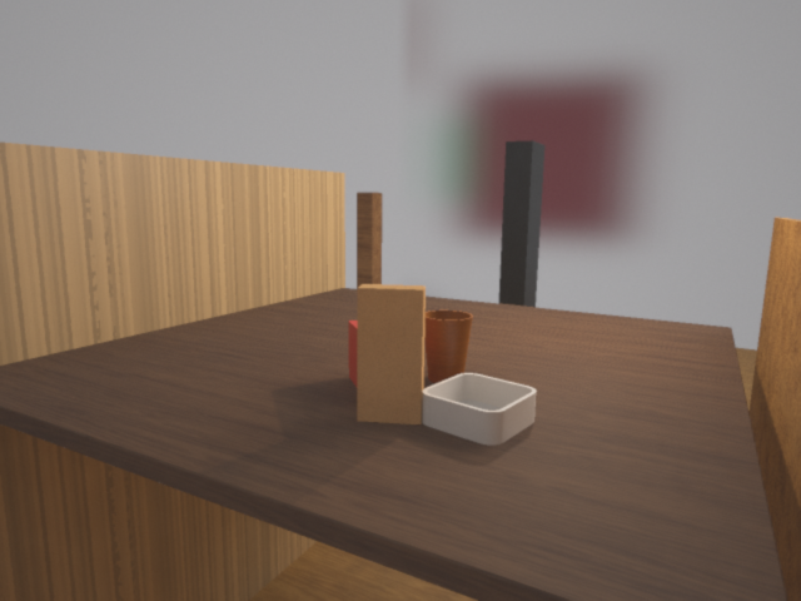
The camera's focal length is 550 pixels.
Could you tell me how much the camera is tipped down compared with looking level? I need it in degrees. 10
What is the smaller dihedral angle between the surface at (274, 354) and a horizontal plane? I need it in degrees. 0
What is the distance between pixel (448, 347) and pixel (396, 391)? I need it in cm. 18
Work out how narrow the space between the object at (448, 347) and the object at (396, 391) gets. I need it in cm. 13
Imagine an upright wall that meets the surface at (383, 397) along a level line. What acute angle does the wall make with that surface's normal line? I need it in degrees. 90
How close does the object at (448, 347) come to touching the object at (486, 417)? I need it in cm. 7
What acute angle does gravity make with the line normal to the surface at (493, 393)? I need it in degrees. 90
